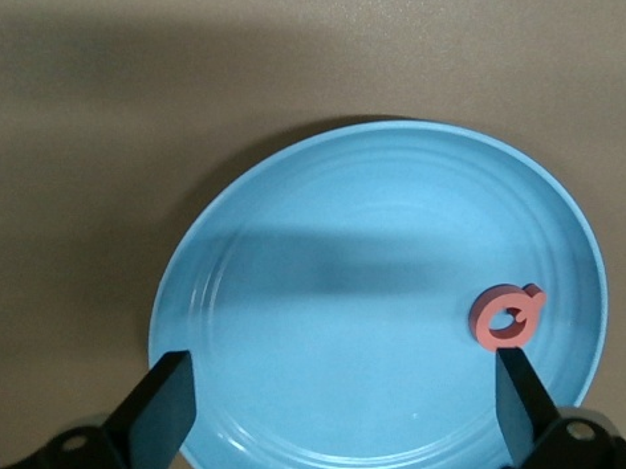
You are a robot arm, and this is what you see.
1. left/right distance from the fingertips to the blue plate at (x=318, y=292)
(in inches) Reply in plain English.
Taken left-right from the claw, the blue plate is located 0.6 inches left.
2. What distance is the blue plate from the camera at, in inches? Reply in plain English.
The camera's distance to the blue plate comes out to 9.0 inches.
